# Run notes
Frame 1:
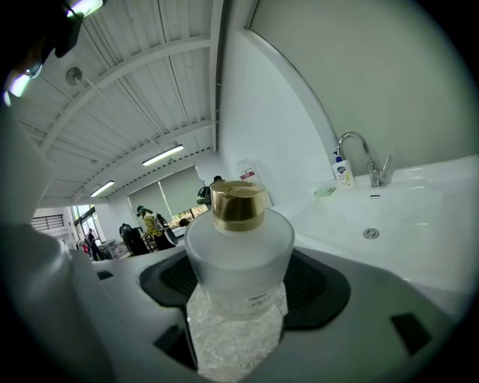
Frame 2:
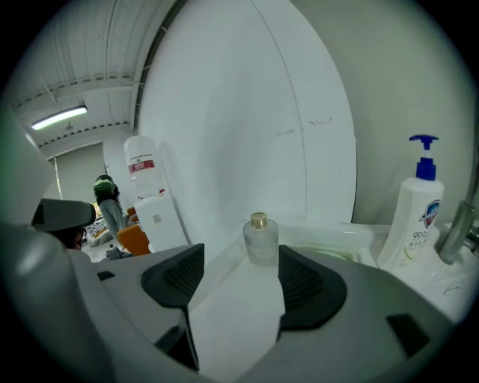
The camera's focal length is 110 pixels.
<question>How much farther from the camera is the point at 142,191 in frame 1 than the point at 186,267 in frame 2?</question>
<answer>3.58 m</answer>
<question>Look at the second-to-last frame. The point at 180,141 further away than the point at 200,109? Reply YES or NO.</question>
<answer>YES</answer>
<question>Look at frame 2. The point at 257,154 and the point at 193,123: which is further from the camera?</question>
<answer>The point at 193,123</answer>
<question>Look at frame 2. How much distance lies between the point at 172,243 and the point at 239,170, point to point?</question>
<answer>Approximately 0.87 m</answer>
